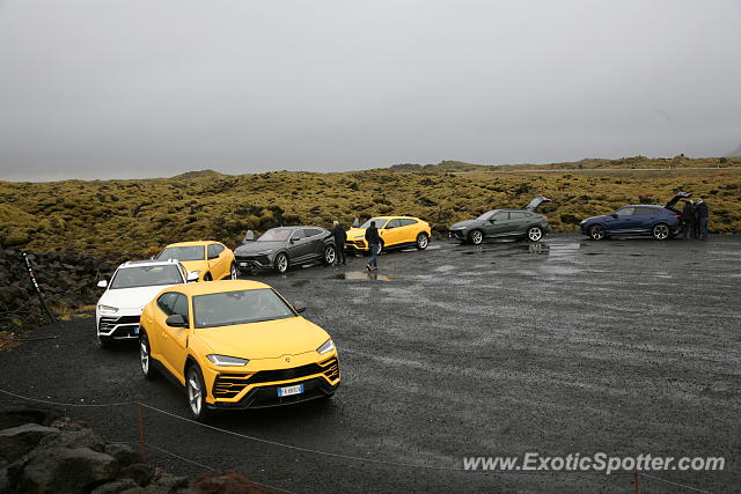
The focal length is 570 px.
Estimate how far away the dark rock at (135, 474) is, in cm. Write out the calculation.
Edges: (120, 474), (153, 474)
Actual size ≈ 29.6 cm
Size in pixels = 153 − 120 = 33 px
Depth = focal length × actual size ÷ size in pixels = 570 × 29.6 ÷ 33 = 511.3 cm
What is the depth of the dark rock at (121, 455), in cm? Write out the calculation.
Edges: (105, 444), (140, 463)
Actual size ≈ 37.4 cm
Size in pixels = √((140 − 105)² + (463 − 444)²) = 40 px
Depth = focal length × actual size ÷ size in pixels = 570 × 37.4 ÷ 40 = 533.0 cm
